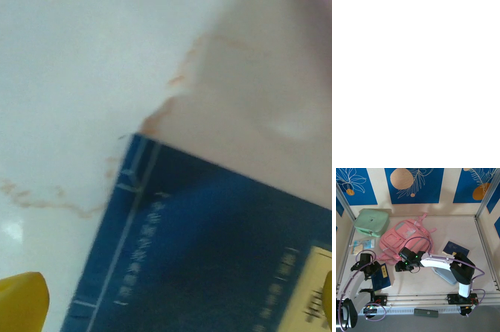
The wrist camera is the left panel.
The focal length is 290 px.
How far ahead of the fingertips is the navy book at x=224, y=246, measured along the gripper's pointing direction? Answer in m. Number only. 0.028
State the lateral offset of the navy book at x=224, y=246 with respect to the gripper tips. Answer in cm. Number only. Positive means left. -1.6
